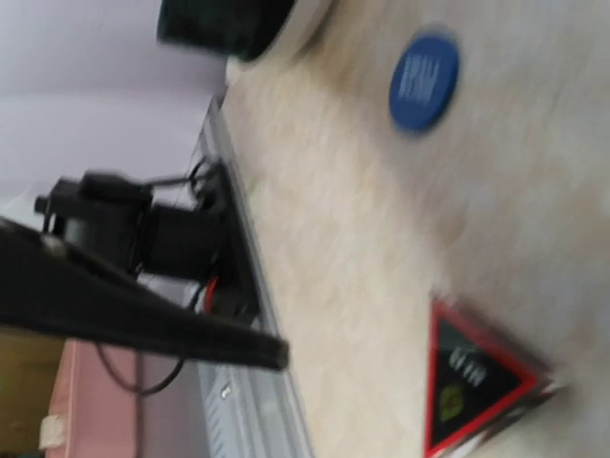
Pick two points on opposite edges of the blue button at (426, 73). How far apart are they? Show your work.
Actual span: about 4.7 cm
Endpoints: (407, 131), (440, 32)
Span in the image = sqrt((440 - 407)^2 + (131 - 32)^2) = 104 px
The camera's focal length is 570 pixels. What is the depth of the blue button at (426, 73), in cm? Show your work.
Distance = focal length * actual span / span in the image = 570 * 4.7 / 104 = 25.8 cm
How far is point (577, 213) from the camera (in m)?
0.162
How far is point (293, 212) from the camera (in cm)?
37.1
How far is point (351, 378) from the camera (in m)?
0.274
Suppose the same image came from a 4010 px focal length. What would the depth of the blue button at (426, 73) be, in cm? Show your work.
Distance = focal length * actual span / span in the image = 4010 * 4.7 / 104 = 181.2 cm
